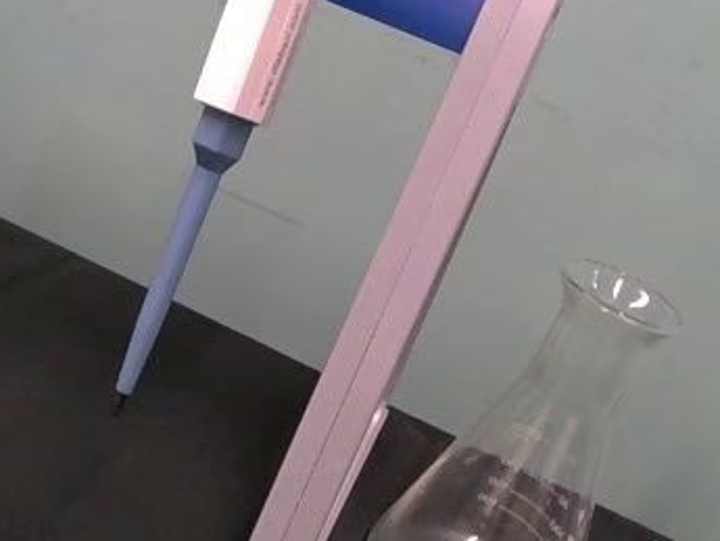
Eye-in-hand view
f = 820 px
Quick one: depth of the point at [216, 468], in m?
Around 0.358 m

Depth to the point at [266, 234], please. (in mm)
Around 738 mm

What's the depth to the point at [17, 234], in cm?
Around 47.8 cm

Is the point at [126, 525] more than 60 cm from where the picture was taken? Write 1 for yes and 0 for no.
0

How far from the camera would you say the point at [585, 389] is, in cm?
Around 27.9 cm

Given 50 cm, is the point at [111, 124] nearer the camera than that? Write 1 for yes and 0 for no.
0

